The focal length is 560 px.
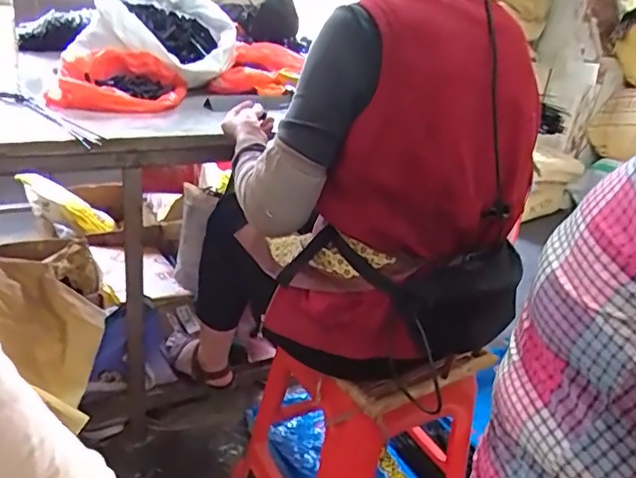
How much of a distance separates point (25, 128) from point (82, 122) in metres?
0.272

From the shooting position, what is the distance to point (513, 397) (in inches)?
21.17

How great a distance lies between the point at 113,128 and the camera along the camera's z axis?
1070 millimetres

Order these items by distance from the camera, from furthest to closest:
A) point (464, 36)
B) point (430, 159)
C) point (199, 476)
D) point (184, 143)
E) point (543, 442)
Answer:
point (199, 476) > point (184, 143) > point (430, 159) > point (464, 36) > point (543, 442)

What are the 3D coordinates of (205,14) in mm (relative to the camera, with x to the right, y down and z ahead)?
(-280, -560, 1388)

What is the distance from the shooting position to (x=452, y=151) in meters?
0.736

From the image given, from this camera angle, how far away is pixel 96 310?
124.2 centimetres

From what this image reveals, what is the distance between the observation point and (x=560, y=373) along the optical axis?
0.497 meters

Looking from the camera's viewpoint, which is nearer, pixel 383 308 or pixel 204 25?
pixel 383 308

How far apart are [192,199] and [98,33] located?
0.450 m

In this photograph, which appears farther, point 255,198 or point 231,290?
point 231,290

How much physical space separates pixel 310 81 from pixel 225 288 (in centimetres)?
55.4

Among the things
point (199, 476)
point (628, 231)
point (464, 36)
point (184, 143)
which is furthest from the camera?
point (199, 476)

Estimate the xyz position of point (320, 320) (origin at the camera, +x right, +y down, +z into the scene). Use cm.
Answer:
(0.4, 12.4, 84.5)

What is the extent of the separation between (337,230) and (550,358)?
370mm

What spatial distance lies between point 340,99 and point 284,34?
1114mm

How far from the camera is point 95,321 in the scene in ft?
3.965

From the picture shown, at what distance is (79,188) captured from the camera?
1.932m

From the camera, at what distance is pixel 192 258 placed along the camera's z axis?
4.791 feet

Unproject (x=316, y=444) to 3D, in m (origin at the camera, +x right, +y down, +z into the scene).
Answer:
(-0.005, 0.497, 1.346)

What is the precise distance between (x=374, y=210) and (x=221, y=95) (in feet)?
2.114

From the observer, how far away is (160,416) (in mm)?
1413
